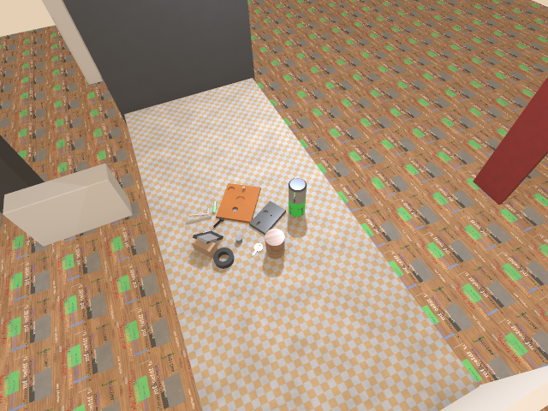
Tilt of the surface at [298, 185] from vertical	89°
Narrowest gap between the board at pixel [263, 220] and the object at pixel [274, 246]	1.3 inches
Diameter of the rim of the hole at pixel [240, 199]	1.2 inches
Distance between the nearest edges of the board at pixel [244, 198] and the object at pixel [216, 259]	4.2 inches
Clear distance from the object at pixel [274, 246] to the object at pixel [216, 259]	3.8 inches
